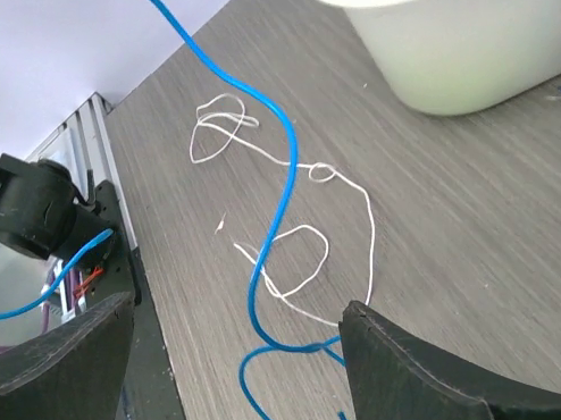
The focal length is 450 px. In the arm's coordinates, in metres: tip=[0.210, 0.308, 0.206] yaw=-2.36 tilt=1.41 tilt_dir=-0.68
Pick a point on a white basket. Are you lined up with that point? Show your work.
White basket: at (458, 45)
Spot straight below the gripper: (391, 401)
Offset right in the picture ≈ 0.094 m
Offset up in the picture ≈ 0.181 m
Picture right, in the arm's axes = (cos(yaw), sin(yaw)) = (cos(-2.36), sin(-2.36)) = (-0.710, -0.704)
Picture up, in the arm's axes = (-sin(yaw), cos(yaw)) = (0.704, -0.710)
Move = offset right × picture right + offset up × picture up = 0.094 × (-0.710, -0.704) + 0.181 × (0.704, -0.710) = (0.061, -0.195) m
New position = tip + move = (0.210, 0.308) + (0.061, -0.195) = (0.271, 0.113) m
Distance to move = √(0.061² + (-0.195)²) = 0.204 m
Lined up (within 0.02 m)? 0.204 ≥ 0.02, so no
